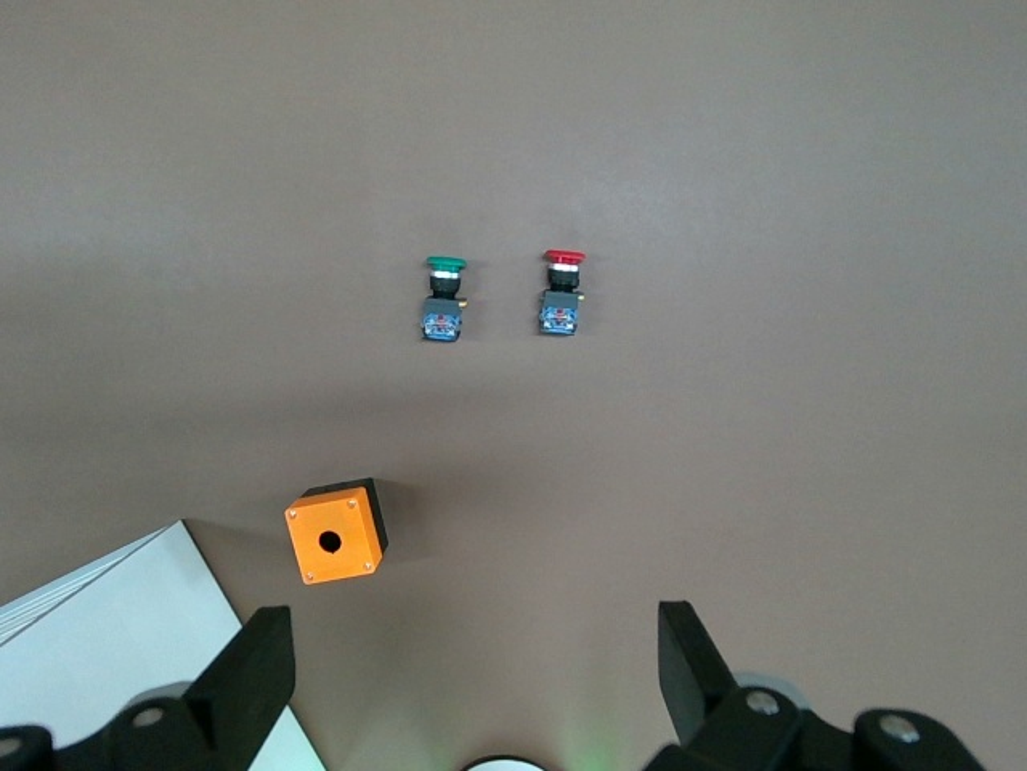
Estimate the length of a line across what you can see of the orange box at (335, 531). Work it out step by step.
Real size ≈ 8.8 cm
Edges: (292, 542), (383, 521)
Size in pixels = √((383 - 292)² + (542 - 521)²) = 93 px
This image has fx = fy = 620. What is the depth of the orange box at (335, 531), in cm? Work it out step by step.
Distance = focal length × real size / size in pixels = 620 × 8.8 / 93 = 58.7 cm
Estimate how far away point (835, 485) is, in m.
0.636
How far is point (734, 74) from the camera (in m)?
0.570
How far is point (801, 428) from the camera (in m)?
0.627
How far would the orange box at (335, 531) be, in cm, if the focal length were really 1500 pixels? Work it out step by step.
Distance = focal length × real size / size in pixels = 1500 × 8.8 / 93 = 141.9 cm
